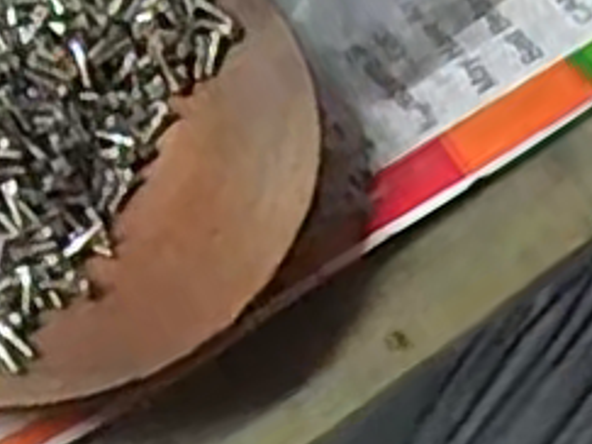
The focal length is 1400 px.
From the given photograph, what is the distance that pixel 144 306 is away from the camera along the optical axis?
0.826 ft

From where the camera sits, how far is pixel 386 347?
26.5 cm

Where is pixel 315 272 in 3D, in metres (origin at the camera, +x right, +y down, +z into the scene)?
(0.004, 0.010, 0.269)

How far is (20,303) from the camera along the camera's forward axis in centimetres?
24.9

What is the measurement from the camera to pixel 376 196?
28.1cm

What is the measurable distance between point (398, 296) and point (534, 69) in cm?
6.5

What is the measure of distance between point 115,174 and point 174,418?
0.049 metres

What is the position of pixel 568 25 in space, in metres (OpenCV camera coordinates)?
(0.060, -0.043, 0.312)

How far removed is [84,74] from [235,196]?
3.8cm

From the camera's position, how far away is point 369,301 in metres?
0.270

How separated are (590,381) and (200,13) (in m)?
0.106

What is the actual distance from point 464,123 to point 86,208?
82mm

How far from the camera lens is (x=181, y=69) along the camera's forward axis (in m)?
0.280

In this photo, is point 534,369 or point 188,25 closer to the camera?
point 534,369

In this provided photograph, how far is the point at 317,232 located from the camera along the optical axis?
0.274 m

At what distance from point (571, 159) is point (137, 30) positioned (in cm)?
9.3

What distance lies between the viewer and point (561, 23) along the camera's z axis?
31.3 cm

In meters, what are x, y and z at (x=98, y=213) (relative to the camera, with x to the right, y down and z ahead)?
(-0.038, -0.002, 0.264)

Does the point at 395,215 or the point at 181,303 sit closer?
the point at 181,303

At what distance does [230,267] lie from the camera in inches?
10.07
